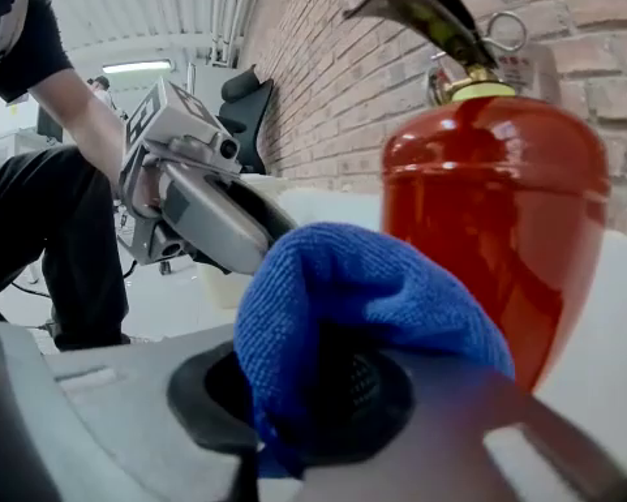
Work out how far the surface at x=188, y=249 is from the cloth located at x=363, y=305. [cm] Estimated: 15.8 centimeters.
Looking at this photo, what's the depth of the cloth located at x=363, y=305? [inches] It's roughly 3.2 inches from the lens.
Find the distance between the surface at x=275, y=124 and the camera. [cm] It's roughly 100.5 centimeters from the lens.
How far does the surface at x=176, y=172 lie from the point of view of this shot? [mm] I'd say 99 millimeters.
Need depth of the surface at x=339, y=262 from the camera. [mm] The camera is 79 millimeters from the surface at x=339, y=262.
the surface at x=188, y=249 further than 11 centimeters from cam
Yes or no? yes
